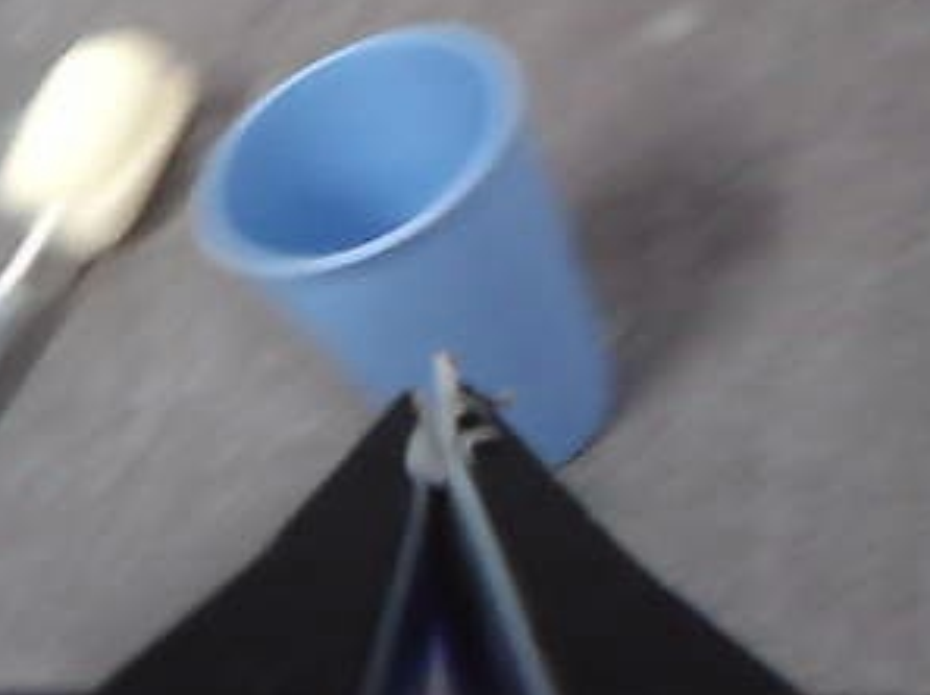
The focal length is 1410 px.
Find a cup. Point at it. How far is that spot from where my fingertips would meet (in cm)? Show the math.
Where the fingertips would meet: pixel (452, 494), depth ~ 12.3 cm
Cup: pixel (377, 192), depth ~ 39.0 cm
Ahead = object depth - fingertip depth = 39.0 - 12.3 = 26.7 cm
Right of the fingertips ~ -1.9 cm
Down from the fingertips ~ -1.9 cm
Straight-line distance = sqrt(ahead**2 + right**2 + down**2) = sqrt(26.7**2 + (-1.9)**2 + (-1.9)**2) = 26.8 cm
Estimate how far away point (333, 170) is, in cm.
38.2
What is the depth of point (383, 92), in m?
0.371
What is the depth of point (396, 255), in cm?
30.7
